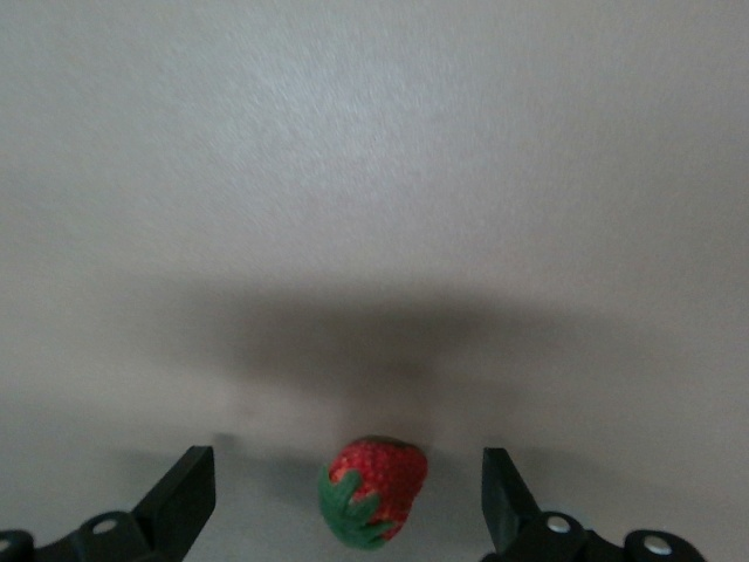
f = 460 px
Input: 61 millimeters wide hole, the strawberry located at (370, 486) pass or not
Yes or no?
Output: yes
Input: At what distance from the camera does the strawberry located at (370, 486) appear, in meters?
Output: The distance from the camera to the strawberry located at (370, 486) is 0.138 meters.
